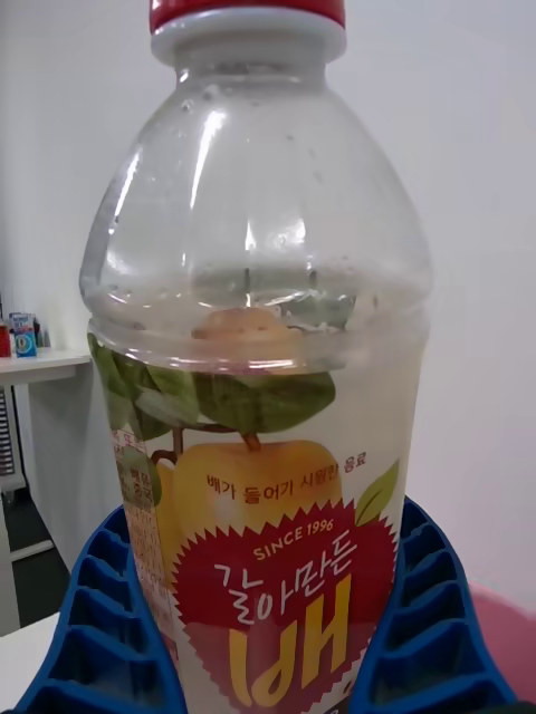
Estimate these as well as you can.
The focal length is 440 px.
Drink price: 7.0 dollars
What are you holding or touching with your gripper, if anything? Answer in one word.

Bottle

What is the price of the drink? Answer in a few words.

7.0 dollars

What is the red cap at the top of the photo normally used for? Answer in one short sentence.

It closes the container so that the liquid doesn't spill.

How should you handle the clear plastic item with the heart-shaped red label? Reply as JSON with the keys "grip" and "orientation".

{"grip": "firm but gentle, so the plastic isn't crushed", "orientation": "upright"}

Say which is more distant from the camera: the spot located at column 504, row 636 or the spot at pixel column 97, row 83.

The spot at pixel column 97, row 83.

